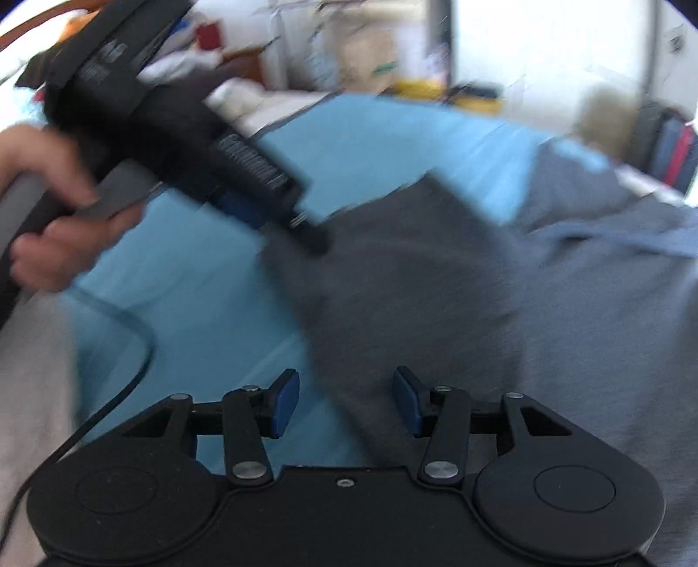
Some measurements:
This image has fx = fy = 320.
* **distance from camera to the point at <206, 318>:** 21.9 centimetres.
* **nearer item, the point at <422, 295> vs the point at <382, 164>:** The point at <422, 295>.
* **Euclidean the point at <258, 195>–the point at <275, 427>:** 10.5 centimetres.
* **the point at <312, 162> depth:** 36.5 centimetres.
